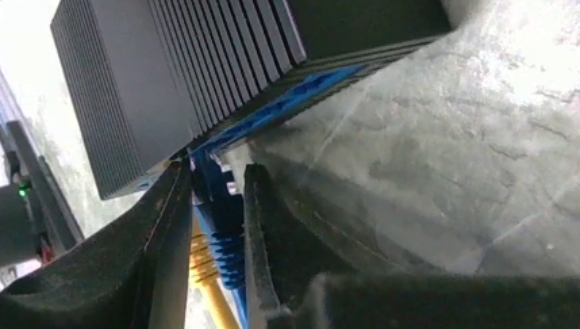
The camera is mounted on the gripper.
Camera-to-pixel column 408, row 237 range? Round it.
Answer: around 11 centimetres
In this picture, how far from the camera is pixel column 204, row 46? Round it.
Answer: around 10 centimetres
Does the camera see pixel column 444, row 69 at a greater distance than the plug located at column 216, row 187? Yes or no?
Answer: no
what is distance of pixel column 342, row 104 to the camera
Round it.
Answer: around 12 centimetres
